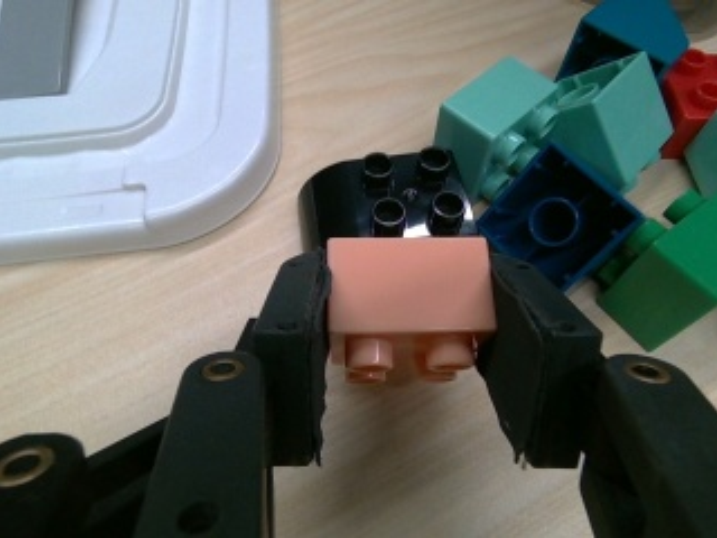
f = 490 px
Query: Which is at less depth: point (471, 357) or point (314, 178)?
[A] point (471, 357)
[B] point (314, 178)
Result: A
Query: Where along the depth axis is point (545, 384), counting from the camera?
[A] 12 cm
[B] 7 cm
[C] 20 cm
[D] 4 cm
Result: B
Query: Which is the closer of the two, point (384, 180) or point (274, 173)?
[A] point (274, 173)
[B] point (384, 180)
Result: B
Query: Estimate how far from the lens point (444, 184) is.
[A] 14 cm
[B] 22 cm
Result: A
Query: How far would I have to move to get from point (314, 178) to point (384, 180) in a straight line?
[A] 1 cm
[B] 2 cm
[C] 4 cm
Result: B
